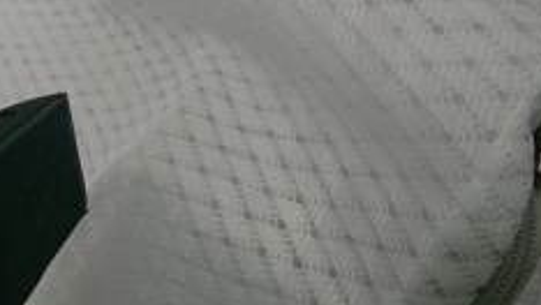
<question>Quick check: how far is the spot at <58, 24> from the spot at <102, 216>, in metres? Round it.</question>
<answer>0.08 m.</answer>
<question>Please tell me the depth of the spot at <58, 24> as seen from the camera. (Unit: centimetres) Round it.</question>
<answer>18 cm.</answer>
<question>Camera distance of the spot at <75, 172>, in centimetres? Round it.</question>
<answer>9 cm.</answer>
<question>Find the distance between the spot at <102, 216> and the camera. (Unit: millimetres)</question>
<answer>129 mm.</answer>
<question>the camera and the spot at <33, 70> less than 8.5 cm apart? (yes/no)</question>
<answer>No.</answer>
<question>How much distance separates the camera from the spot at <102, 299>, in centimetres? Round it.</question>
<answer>11 cm.</answer>
